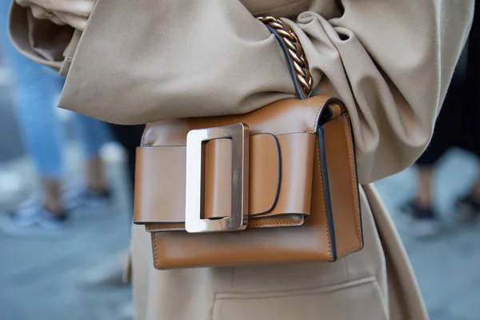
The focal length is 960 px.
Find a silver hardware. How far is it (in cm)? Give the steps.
Pixel: (237, 178)
Edges: (212, 231), (222, 126)
Size in pixels = √((222 - 212)² + (231 - 126)²) = 105 px
True size ≈ 12.3 cm
Distance from the camera = focal length × true size / size in pixels = 960 × 12.3 / 105 = 112.5 cm
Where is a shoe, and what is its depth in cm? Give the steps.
Pixel: (86, 198)
Edges: (63, 196), (111, 199)
Size in pixels = √((111 - 63)² + (199 - 196)²) = 48 px
True size ≈ 16.7 cm
Distance from the camera = focal length × true size / size in pixels = 960 × 16.7 / 48 = 334.0 cm
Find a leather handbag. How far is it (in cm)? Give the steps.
Pixel: (252, 180)
Edges: (134, 218), (353, 149)
Size in pixels = √((353 - 134)² + (218 - 149)²) = 230 px
True size ≈ 26.8 cm
Distance from the camera = focal length × true size / size in pixels = 960 × 26.8 / 230 = 111.9 cm
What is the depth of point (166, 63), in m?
1.17
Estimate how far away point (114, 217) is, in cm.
319.9
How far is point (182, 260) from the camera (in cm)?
117.0
